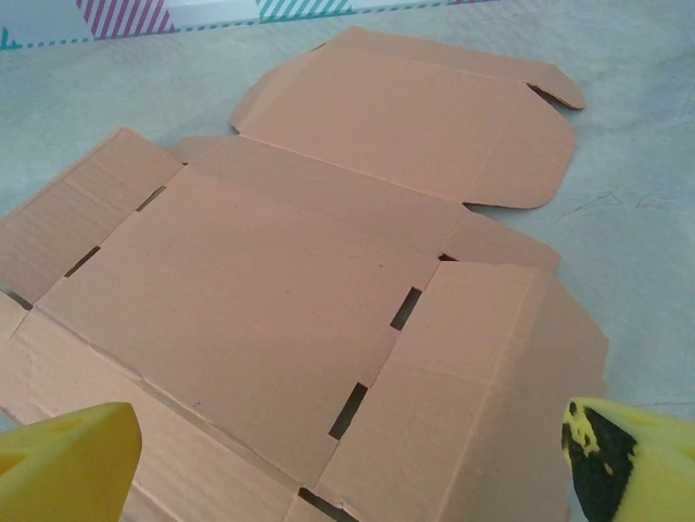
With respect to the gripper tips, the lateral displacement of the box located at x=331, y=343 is 0.6 centimetres to the left.
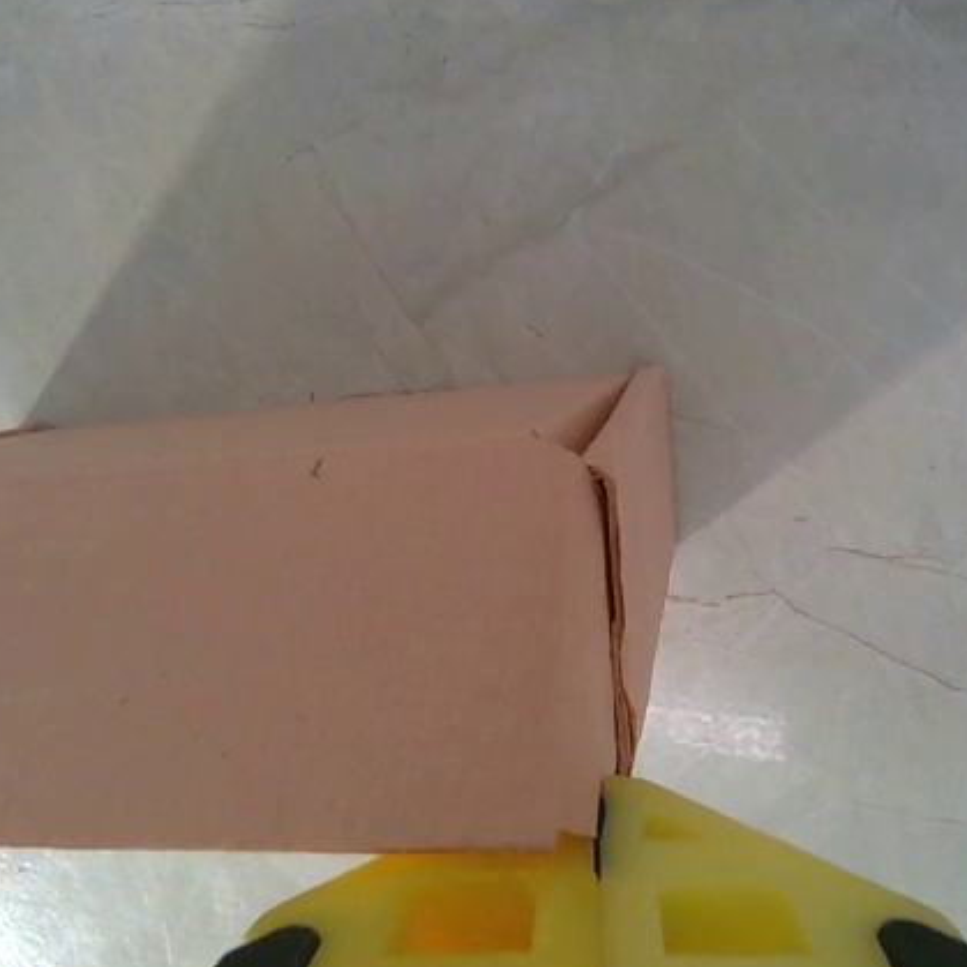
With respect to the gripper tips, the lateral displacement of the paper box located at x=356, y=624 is 2.4 centimetres to the left.
